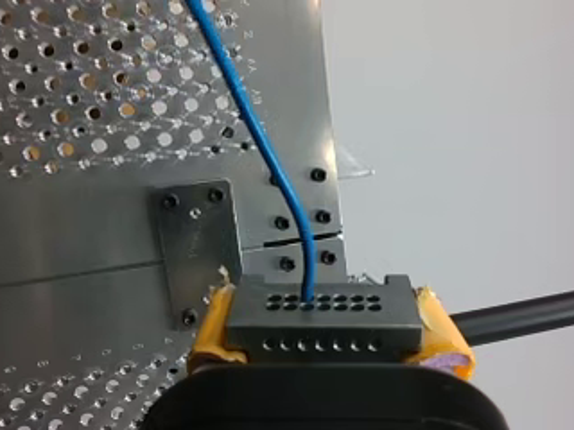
<question>So is the spot at (18,368) further from the camera than 200 mm, would you say? Reply YES or NO.</question>
<answer>YES</answer>
<question>depth of the spot at (323,77)
Report lengths in mm. Number only.</question>
<answer>370</answer>
<question>Determine whether the spot at (81,38) or the spot at (348,51) is closer to the camera.</question>
<answer>spot at (81,38)</answer>
<question>How far is the spot at (499,309) away from the spot at (81,38), in mm? Number only.</question>
<answer>383</answer>
<question>Estimate the camera's range to the spot at (406,174). Report lengths in mm. Number only.</question>
<answer>420</answer>
<question>Tell me the distance between the spot at (348,51) and the spot at (18,368). Report lengths in mm. Number only.</question>
<answer>311</answer>
<question>Estimate depth: the spot at (499,309). Report lengths in mm. Number only.</question>
<answer>461</answer>
